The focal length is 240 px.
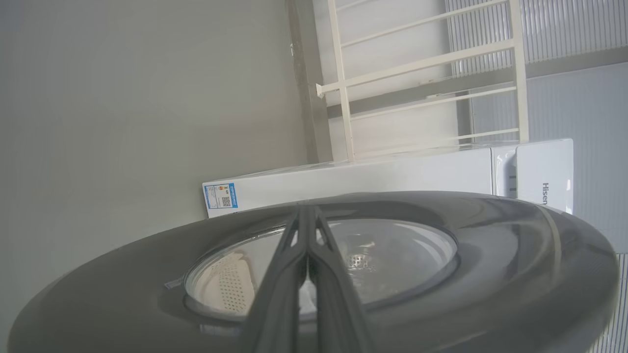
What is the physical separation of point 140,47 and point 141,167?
26.8 cm

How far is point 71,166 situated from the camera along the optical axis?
0.393m

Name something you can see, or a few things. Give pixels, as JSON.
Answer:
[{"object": "cream railing", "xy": [422, 73]}]

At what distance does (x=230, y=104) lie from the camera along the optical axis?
0.726m

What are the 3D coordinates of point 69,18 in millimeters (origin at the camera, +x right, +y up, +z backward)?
(-443, 284, -395)

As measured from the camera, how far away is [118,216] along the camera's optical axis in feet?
1.476

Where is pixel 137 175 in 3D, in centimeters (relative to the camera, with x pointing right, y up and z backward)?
(-36.9, -0.3, -48.7)

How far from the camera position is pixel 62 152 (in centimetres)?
38.2

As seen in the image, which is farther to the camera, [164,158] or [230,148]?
[230,148]

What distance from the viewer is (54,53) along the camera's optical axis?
0.375 m

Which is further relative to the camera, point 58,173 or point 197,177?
point 197,177

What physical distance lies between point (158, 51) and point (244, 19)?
1.196ft

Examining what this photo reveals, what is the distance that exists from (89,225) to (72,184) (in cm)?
7.6

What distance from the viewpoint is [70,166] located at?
15.37 inches

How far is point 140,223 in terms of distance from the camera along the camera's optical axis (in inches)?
19.04

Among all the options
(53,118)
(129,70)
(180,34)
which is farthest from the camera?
(180,34)

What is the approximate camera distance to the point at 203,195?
625 millimetres

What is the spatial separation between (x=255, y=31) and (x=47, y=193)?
0.746 metres
